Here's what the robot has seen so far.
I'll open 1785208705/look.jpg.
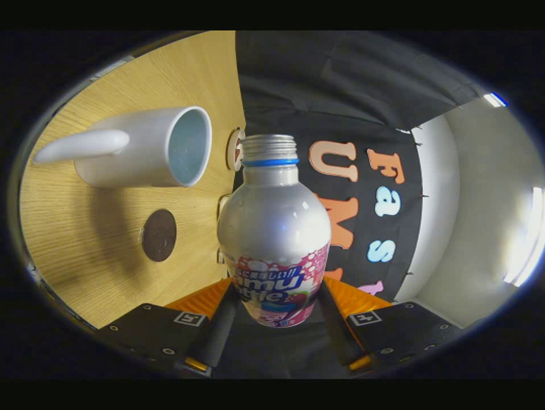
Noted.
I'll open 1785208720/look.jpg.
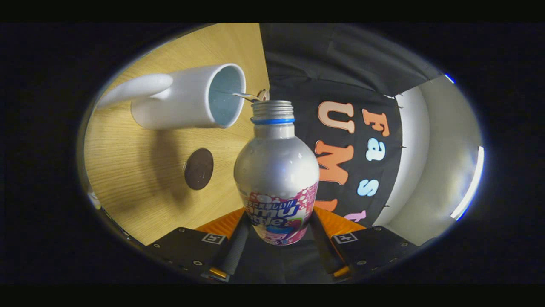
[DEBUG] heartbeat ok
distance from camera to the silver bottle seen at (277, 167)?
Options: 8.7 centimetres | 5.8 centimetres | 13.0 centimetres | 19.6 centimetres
8.7 centimetres

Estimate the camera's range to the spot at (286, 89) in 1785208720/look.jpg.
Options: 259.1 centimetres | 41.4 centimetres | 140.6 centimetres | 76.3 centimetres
76.3 centimetres

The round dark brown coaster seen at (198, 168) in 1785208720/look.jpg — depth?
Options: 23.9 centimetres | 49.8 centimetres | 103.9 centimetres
23.9 centimetres

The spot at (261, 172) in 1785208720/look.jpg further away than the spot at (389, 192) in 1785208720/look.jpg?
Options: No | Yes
No

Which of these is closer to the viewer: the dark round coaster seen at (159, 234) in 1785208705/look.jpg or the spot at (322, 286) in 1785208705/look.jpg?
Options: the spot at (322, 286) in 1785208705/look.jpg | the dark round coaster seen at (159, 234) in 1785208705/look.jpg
the spot at (322, 286) in 1785208705/look.jpg

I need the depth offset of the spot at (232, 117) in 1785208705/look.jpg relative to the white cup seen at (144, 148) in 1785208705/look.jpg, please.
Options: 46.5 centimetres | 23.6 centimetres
46.5 centimetres

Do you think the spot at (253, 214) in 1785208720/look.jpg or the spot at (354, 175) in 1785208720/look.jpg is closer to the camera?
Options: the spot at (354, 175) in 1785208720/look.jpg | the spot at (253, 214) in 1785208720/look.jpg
the spot at (253, 214) in 1785208720/look.jpg

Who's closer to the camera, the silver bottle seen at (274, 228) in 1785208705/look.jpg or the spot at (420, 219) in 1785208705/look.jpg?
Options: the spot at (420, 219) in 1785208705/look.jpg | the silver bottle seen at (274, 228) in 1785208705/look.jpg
the silver bottle seen at (274, 228) in 1785208705/look.jpg

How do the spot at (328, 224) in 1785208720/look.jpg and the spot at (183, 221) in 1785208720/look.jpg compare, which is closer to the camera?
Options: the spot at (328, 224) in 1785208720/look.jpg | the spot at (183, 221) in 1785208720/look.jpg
the spot at (328, 224) in 1785208720/look.jpg

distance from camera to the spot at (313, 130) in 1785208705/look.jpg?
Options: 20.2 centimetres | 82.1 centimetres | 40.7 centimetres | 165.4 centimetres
82.1 centimetres

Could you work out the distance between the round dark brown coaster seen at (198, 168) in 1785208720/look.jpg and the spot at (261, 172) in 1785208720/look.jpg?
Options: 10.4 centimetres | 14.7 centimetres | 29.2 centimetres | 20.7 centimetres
20.7 centimetres

